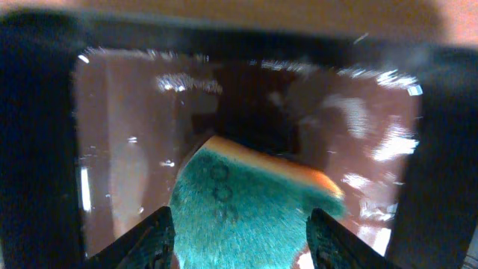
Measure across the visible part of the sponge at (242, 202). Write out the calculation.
Actual size ≈ 7.0 cm
Edges: (170, 202), (342, 202)
Size in pixels = 342 - 170 = 172 px
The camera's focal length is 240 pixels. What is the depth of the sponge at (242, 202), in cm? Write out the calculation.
Distance from the camera = focal length * actual size / size in pixels = 240 * 7.0 / 172 = 9.8 cm
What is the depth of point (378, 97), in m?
0.12
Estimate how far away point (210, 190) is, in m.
0.10
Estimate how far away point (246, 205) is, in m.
0.10
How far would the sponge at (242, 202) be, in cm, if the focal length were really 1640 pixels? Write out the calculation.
Distance from the camera = focal length * actual size / size in pixels = 1640 * 7.0 / 172 = 66.7 cm
